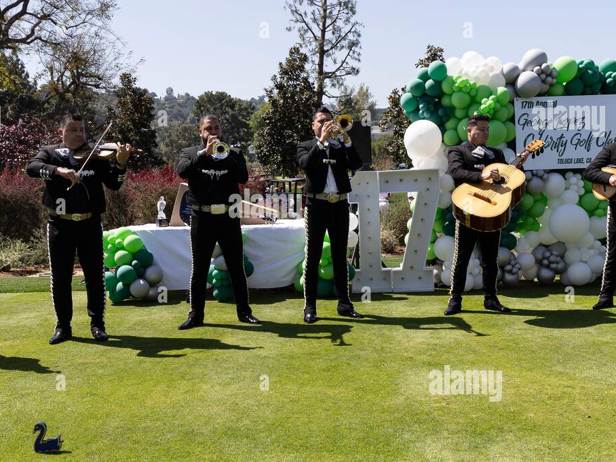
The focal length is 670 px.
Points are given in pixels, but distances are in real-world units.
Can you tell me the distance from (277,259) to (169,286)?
142 centimetres

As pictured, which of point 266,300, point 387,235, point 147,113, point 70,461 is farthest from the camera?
point 147,113

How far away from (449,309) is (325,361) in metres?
2.23

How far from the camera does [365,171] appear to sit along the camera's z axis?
8685 millimetres

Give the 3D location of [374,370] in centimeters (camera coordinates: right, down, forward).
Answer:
(50, 106, 510)

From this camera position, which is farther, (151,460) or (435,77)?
(435,77)

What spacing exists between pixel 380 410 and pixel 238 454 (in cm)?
108

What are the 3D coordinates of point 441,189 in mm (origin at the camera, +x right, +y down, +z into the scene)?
(1685, -521, 8532)

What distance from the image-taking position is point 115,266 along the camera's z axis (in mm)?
8139

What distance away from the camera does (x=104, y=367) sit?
5.24 meters

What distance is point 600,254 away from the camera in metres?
8.79

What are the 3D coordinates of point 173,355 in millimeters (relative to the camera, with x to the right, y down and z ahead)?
(-1146, 1062, 5586)

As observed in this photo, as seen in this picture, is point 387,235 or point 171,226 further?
point 387,235

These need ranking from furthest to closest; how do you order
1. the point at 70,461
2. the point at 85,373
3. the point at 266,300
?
the point at 266,300 → the point at 85,373 → the point at 70,461

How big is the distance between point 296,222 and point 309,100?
16210 millimetres

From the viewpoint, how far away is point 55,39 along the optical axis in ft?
82.9

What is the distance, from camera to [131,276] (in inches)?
313

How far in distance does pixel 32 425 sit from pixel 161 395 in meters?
0.87

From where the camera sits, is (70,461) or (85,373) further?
(85,373)

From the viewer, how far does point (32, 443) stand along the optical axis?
3704 millimetres

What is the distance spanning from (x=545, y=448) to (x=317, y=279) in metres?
4.30

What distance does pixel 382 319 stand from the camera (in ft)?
22.6

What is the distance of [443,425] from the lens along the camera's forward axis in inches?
155
